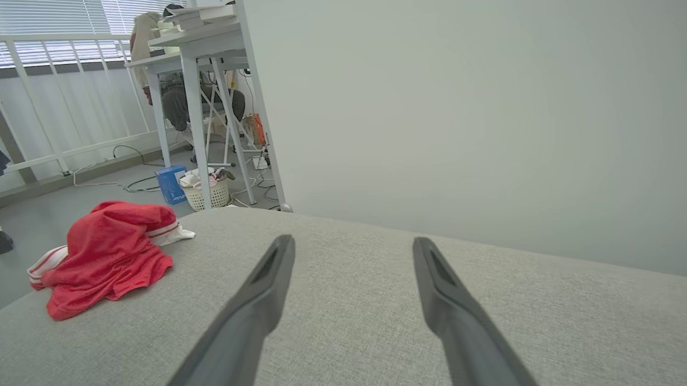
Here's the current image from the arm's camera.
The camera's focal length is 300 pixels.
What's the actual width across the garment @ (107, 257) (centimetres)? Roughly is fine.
11
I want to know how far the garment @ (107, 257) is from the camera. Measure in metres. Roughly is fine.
0.36
